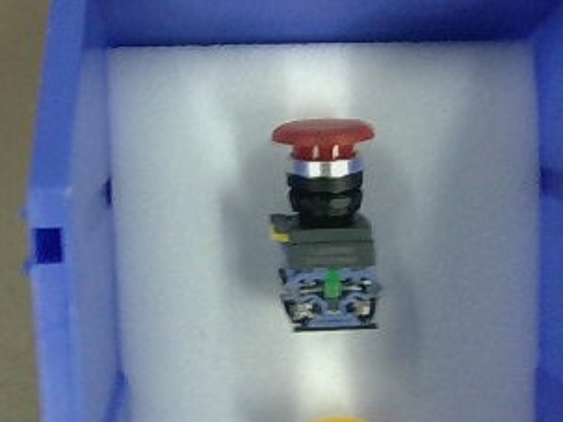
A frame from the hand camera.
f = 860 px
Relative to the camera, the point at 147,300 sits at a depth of 0.35m.
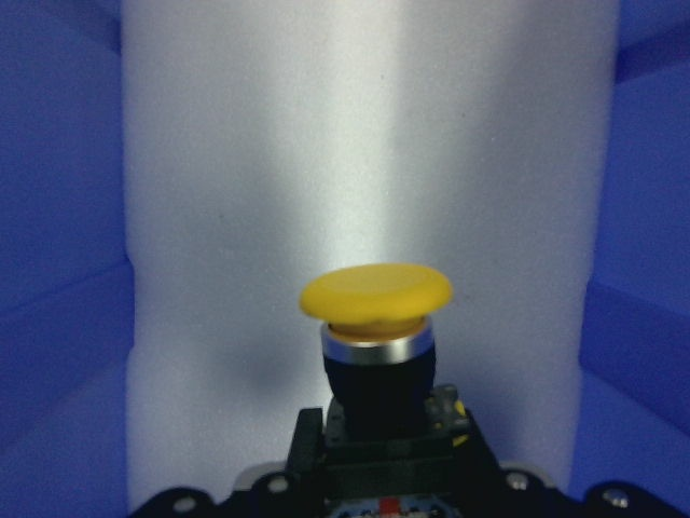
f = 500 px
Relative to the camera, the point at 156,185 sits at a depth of 0.18m.
